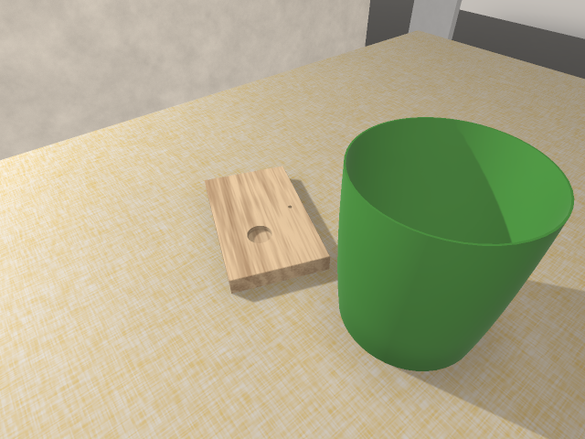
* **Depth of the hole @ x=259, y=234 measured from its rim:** 6 millimetres
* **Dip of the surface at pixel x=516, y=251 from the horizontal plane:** 90 deg
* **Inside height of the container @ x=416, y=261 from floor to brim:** 148 millimetres
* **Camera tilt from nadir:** 48 deg
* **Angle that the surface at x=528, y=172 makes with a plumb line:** 0 deg
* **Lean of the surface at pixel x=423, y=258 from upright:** 0 deg
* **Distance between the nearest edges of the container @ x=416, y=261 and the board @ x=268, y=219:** 17 millimetres
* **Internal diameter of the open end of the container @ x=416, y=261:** 135 millimetres
